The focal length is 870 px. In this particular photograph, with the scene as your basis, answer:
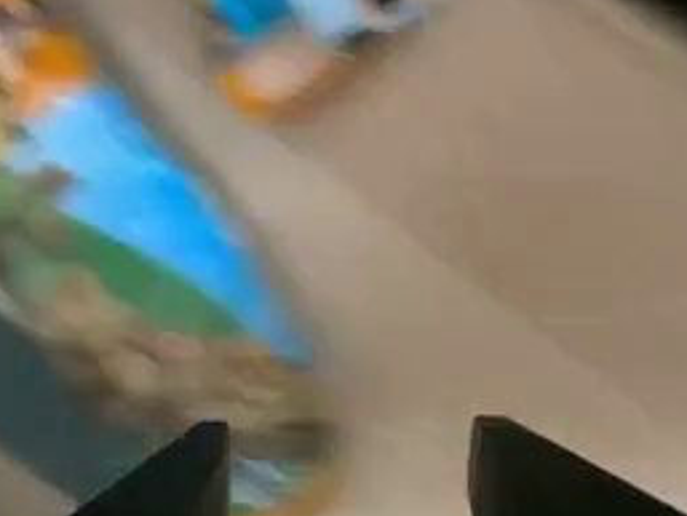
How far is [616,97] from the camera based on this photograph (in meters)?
0.146

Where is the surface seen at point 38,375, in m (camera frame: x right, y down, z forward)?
(-0.062, 0.024, 0.171)

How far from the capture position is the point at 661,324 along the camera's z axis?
0.147m

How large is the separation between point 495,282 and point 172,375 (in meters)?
0.057

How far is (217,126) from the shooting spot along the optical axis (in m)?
0.159

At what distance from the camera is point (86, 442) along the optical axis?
0.170 metres

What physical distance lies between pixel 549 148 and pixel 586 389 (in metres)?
0.041

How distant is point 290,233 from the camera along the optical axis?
0.518ft

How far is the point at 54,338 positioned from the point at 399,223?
0.208 ft

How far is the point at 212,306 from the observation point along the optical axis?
0.144 meters

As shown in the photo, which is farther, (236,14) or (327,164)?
(327,164)

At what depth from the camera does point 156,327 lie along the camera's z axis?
0.472 feet

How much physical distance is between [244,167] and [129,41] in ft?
0.106

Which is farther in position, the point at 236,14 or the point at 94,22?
the point at 94,22

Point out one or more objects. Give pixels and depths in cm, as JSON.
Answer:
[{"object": "gold-brown-and-blue granola bar", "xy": [86, 260], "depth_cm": 14.5}]

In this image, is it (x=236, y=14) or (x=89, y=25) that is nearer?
(x=236, y=14)

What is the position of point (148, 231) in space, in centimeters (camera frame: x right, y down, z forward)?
(-3.3, -0.4, 14.5)

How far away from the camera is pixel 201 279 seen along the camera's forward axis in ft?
0.476
